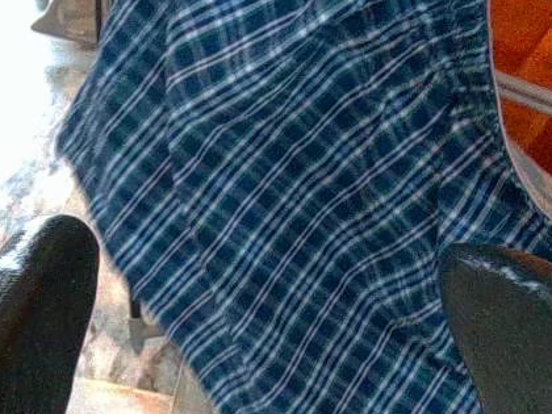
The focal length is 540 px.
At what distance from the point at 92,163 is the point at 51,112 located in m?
1.017

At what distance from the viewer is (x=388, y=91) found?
22.4 cm

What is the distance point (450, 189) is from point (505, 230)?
0.029m

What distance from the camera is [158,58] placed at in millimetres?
268

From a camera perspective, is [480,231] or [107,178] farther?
[107,178]

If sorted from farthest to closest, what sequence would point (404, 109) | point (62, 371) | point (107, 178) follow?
point (107, 178) → point (404, 109) → point (62, 371)

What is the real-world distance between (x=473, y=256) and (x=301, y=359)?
187mm

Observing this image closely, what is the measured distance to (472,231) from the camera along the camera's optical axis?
232mm

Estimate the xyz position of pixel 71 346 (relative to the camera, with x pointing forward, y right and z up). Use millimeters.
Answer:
(83, -33, -23)

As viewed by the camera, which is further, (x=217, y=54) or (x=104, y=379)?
(x=104, y=379)

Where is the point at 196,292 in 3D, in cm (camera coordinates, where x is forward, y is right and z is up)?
(28.0, -4.2, -4.5)

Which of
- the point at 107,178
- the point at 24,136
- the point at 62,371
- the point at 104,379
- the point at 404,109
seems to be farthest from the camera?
the point at 24,136

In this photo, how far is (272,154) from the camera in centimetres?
24.7

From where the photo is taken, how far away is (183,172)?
0.262m

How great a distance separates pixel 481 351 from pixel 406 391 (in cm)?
19.2

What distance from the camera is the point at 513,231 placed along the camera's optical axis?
232mm

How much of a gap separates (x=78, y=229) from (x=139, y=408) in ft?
2.533

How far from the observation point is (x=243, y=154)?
0.818 ft

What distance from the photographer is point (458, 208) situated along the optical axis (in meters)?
0.232

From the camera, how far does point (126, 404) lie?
780mm

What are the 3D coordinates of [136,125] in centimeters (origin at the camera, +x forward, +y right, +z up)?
(28.5, -7.6, 4.4)

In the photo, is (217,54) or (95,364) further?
(95,364)

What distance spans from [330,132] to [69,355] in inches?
6.85
